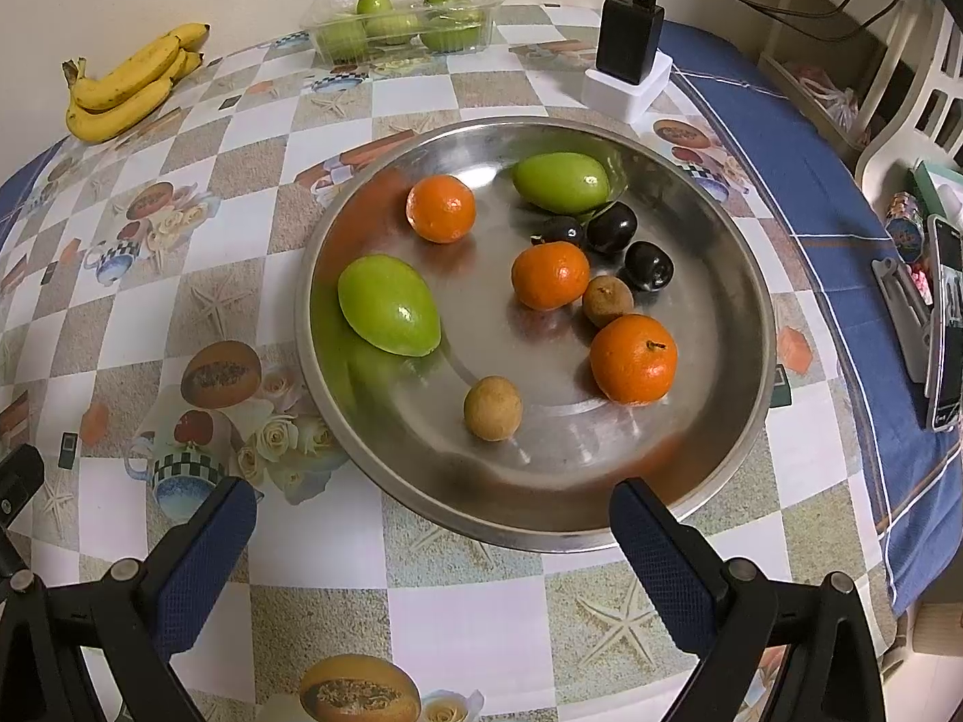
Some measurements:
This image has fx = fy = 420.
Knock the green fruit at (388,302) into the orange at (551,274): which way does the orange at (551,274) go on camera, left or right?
right
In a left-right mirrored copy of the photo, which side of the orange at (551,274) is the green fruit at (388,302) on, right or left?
right
